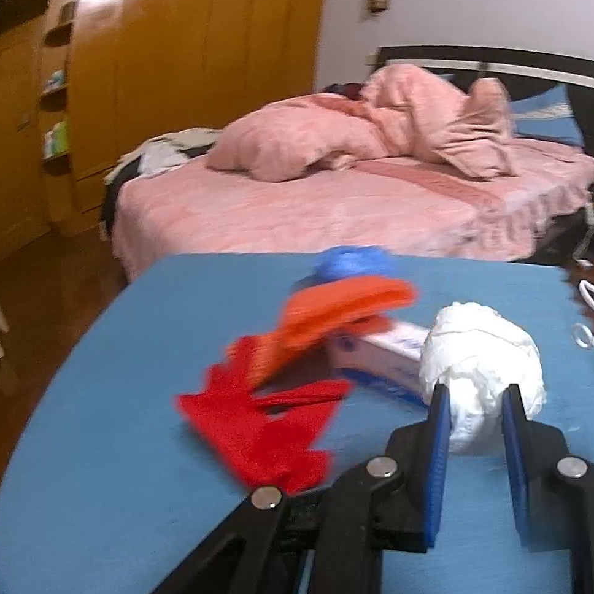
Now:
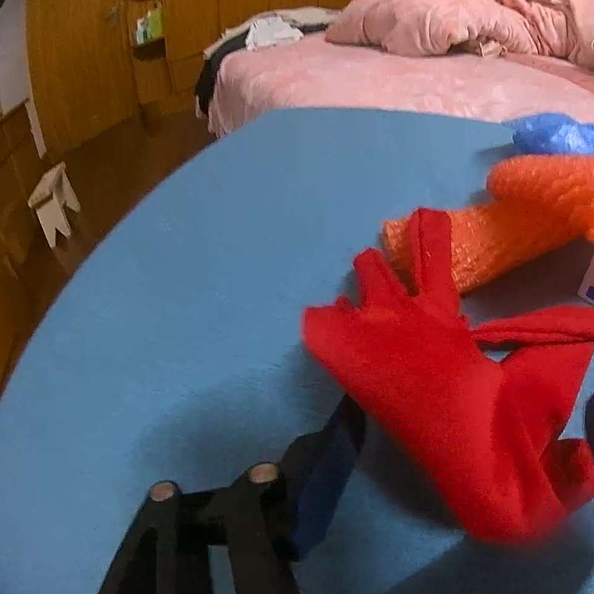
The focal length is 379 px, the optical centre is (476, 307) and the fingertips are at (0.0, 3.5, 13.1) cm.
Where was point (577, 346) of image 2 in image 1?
[326, 403]
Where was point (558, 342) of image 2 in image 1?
[310, 403]
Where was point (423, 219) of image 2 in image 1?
[240, 344]
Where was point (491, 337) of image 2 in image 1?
[269, 403]
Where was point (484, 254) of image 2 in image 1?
[271, 359]
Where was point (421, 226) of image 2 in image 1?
[239, 348]
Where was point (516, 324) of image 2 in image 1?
[282, 395]
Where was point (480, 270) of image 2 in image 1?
[268, 369]
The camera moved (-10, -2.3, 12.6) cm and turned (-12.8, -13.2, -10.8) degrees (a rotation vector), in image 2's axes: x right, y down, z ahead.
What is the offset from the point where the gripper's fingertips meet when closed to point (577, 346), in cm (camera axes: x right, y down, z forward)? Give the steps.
Same point in image 1: (326, 403)
Lens distortion: too large to triangulate
Estimated depth ~ 16.3 cm
Right of the camera ~ 4.5 cm
Down from the camera ~ 1.7 cm
From the fingertips = (right, down, depth) - fingertips = (4.5, 1.7, 16.3) - (0.0, 3.5, 13.1) = (4.5, -1.8, 3.2) cm
Between the fingers? no
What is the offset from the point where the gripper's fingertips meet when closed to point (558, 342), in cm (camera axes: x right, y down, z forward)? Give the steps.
Same point in image 1: (310, 403)
Lens distortion: too large to triangulate
Estimated depth ~ 15.9 cm
Right of the camera = (x - centre x) * depth / focal length = (558 - 476) * 15.9 / 379 = 3.4 cm
Down from the camera = (y - centre y) * depth / focal length = (342 - 307) * 15.9 / 379 = 1.5 cm
From the fingertips = (right, down, depth) - fingertips = (3.4, 1.5, 15.9) - (0.0, 3.5, 13.1) = (3.4, -2.0, 2.8) cm
Between the fingers? no
